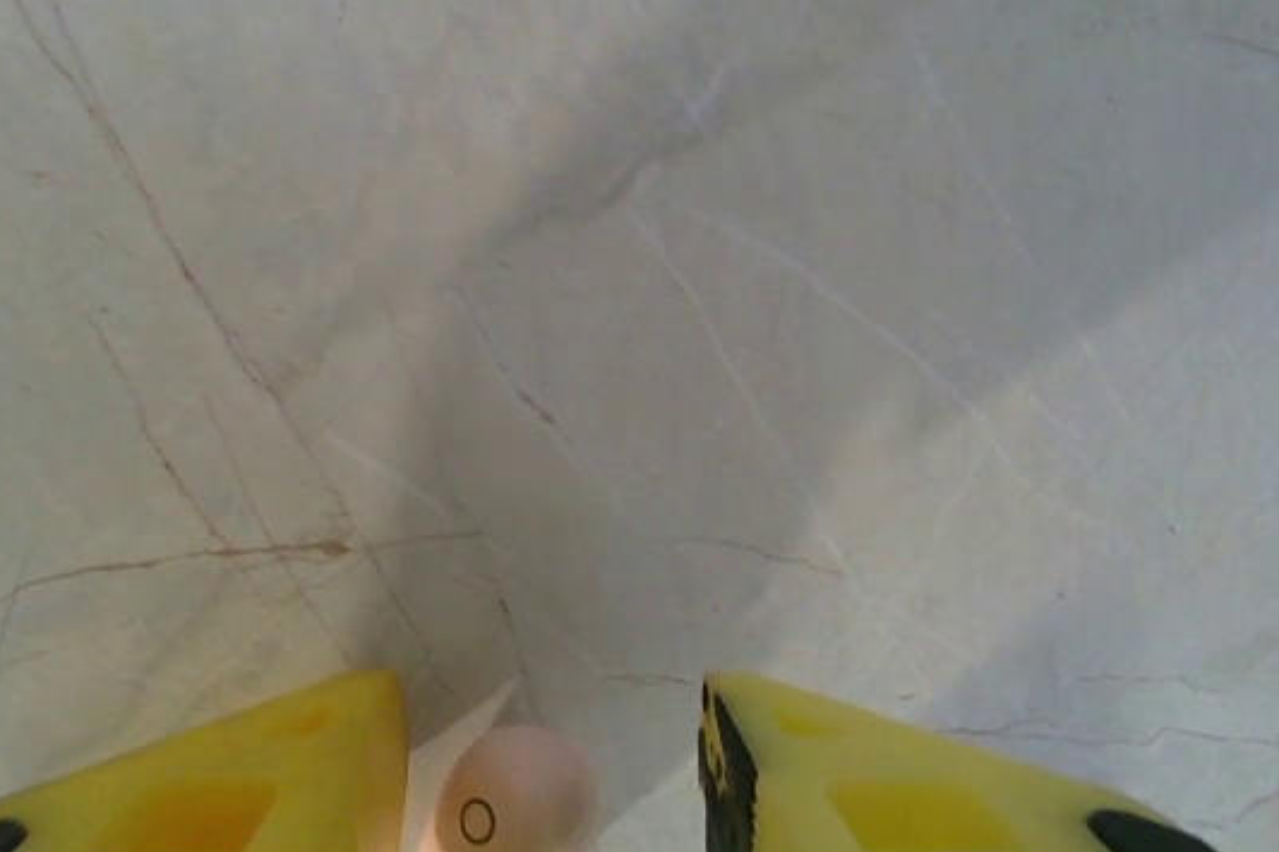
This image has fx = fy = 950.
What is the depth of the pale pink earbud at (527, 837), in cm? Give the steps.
Actual span ~ 1.6 cm
Opposite edges: (430, 821), (589, 848)
Apparent span = sqrt((589 - 430)**2 + (848 - 821)**2) = 161 px
Depth = focal length * actual span / apparent span = 950 * 1.6 / 161 = 9.4 cm
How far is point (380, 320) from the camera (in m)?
0.085
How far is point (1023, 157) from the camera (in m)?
0.112
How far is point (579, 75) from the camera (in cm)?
8.8
